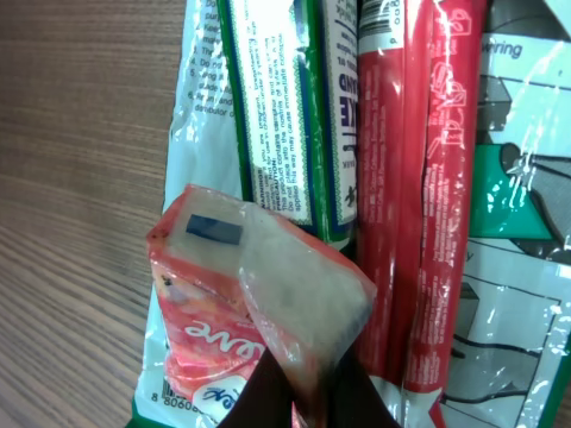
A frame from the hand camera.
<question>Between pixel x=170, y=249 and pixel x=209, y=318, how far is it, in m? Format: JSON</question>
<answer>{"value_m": 0.019}</answer>
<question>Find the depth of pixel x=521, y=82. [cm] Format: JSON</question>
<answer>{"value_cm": 8.4}</answer>
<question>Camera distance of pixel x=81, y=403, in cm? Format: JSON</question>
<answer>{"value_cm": 21.0}</answer>
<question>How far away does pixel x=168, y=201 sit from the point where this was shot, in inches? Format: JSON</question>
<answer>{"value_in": 5.4}</answer>
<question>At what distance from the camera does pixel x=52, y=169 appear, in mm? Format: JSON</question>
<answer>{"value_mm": 194}</answer>
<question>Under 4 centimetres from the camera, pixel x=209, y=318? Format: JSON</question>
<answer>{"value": false}</answer>
